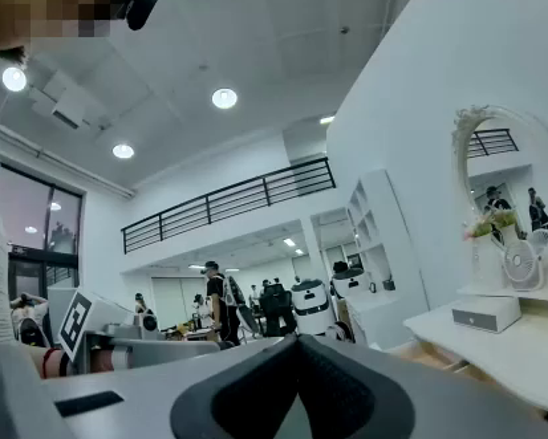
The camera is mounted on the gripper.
How far is point (385, 325) from where the picture was taken in m?
=> Around 1.38 m.
Compute the depth of point (174, 196) in camera coordinates. Report lengths in m.
=> 5.35 m, roughly.
please estimate depth for point (195, 125)
Report lengths in m.
=> Roughly 4.96 m.
What depth would a depth sensor at the camera report for point (128, 275) in m?
=> Depth: 5.38 m.
I want the one farther from the camera, point (207, 89) or point (385, 125).
=> Point (207, 89) is more distant.
Say the depth of point (178, 166). Report lengths in m.
=> The depth is 5.51 m.
